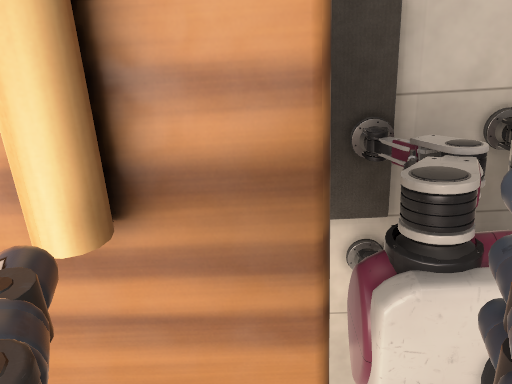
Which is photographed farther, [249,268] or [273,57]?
[249,268]

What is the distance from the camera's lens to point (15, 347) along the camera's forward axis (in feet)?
0.293

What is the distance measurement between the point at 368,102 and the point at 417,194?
1.551ft

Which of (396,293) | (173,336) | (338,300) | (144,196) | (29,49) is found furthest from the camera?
(338,300)

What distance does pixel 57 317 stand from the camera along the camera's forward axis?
24.1cm

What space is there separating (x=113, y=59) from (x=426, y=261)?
0.463m

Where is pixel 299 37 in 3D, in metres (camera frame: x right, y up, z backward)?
(0.018, 0.065, -0.180)

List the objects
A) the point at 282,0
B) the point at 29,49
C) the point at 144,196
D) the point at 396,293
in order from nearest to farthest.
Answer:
the point at 29,49 < the point at 282,0 < the point at 144,196 < the point at 396,293

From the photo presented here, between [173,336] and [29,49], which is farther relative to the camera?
[173,336]

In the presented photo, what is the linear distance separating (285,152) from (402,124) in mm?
857

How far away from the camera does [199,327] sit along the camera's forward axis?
0.242 metres

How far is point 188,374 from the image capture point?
0.256 meters

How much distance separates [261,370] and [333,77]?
78.2 centimetres

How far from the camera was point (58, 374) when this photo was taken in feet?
0.848

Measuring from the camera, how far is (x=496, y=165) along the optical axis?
1.017 metres

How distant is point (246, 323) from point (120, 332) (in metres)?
0.073

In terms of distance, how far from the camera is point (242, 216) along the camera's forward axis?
214 millimetres

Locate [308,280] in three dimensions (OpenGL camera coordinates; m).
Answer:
(0.028, -0.047, -0.228)

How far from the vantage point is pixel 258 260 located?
22.4cm

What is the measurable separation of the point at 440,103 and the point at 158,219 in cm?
90.4

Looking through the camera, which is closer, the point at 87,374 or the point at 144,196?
the point at 144,196

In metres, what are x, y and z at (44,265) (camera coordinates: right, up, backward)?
(-0.064, -0.022, -0.130)

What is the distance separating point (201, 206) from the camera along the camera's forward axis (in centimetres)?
21.2
